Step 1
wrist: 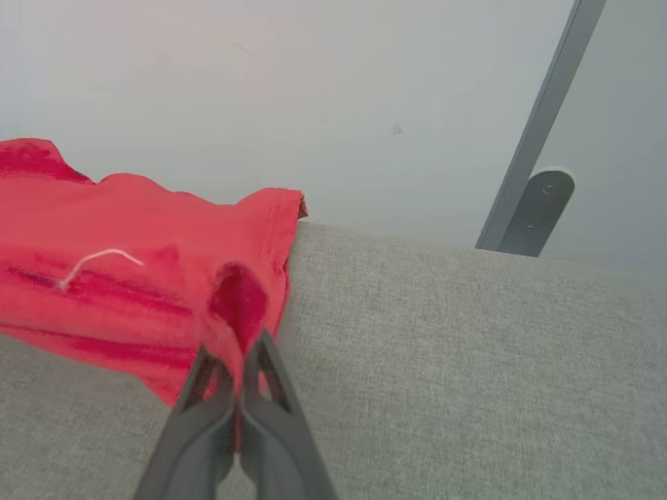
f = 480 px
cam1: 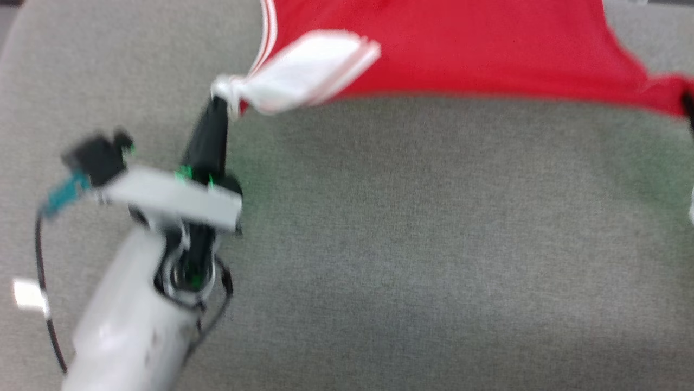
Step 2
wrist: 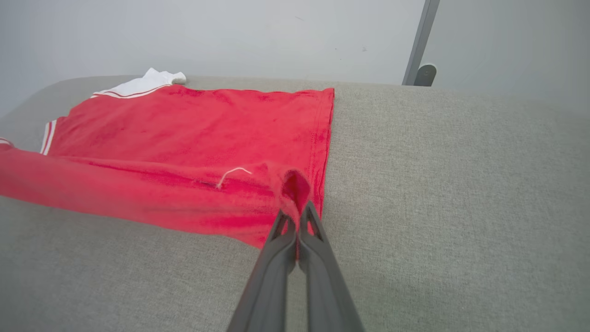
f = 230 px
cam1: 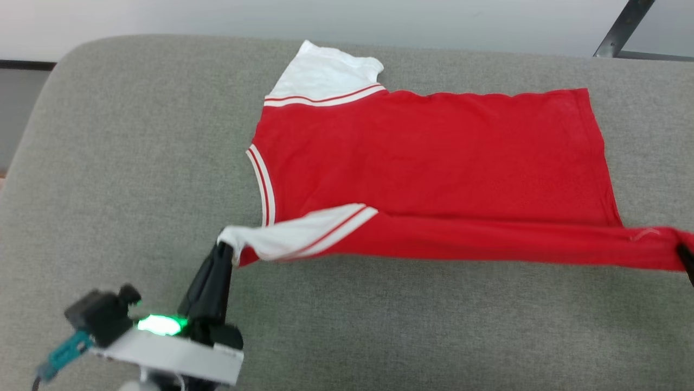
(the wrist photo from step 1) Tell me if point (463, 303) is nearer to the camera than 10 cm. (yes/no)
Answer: no
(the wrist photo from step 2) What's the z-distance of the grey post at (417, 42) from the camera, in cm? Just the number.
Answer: 48.5
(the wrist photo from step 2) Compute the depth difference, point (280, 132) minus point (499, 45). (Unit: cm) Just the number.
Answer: -20.6
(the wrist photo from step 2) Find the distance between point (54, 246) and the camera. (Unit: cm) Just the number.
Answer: 23.6
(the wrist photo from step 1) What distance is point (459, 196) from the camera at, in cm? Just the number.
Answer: 49.9
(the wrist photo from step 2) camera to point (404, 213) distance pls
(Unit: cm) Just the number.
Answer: 21.3
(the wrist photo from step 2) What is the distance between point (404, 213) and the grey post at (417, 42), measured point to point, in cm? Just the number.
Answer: 44.3
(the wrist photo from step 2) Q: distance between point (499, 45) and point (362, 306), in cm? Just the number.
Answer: 63.9
